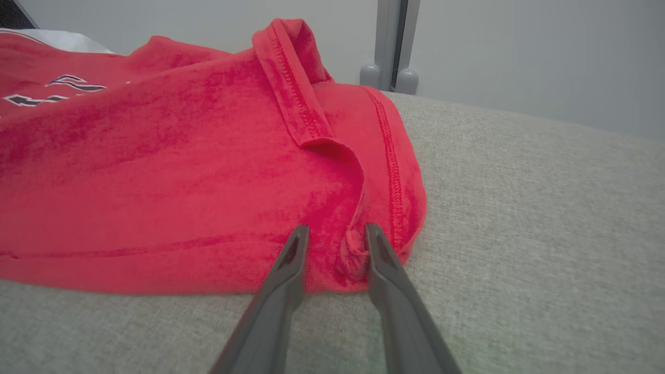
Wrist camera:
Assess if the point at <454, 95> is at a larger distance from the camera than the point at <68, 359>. yep
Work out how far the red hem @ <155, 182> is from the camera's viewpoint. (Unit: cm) approximately 13.8 centimeters
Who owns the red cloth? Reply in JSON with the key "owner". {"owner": "can't tell from the photo"}
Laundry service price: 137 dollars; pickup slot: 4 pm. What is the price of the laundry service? The laundry service costs 137 dollars.
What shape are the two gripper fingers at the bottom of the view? Long and narrow
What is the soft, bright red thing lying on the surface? A piece of red fabric
